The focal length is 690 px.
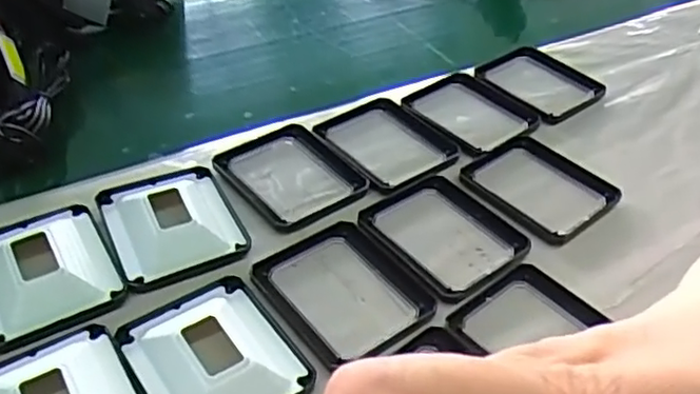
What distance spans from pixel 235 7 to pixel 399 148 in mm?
255

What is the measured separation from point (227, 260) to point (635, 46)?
408 millimetres

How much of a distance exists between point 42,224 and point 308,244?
0.467 ft

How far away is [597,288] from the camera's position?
0.368 metres

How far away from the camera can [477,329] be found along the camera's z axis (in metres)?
0.345

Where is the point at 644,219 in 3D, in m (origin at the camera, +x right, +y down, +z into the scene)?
(0.179, 0.014, 0.418)

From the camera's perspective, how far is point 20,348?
12.63 inches

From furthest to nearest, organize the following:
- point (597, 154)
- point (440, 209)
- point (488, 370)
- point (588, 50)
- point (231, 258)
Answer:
point (588, 50)
point (597, 154)
point (440, 209)
point (231, 258)
point (488, 370)

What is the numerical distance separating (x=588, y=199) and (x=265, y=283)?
0.206 metres

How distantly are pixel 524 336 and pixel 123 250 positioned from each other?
214mm

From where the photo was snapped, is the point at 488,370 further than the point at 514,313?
No

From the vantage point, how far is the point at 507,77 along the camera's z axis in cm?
52.6

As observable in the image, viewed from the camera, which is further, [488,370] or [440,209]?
[440,209]

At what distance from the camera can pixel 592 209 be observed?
41.7cm

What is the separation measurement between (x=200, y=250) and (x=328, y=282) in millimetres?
71

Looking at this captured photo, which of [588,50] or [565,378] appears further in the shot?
[588,50]

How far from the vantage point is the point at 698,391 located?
0.387ft

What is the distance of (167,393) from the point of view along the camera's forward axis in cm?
30.4

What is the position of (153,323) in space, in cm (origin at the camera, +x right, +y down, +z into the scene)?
(-9.6, 6.2, 33.5)

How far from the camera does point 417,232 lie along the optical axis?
15.60 inches

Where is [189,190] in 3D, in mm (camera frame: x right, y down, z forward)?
(-92, -4, 396)

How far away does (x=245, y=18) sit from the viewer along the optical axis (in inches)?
23.69

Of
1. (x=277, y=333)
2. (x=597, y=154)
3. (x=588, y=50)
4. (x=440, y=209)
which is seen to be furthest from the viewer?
(x=588, y=50)
